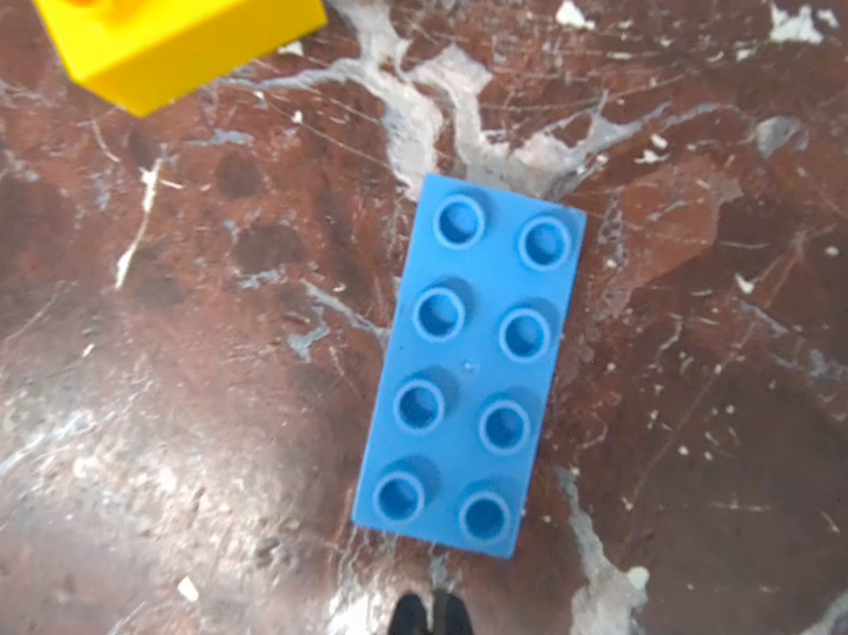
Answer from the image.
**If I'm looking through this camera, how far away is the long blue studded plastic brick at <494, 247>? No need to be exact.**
0.11 meters, roughly.

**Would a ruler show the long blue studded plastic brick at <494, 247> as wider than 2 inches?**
No.

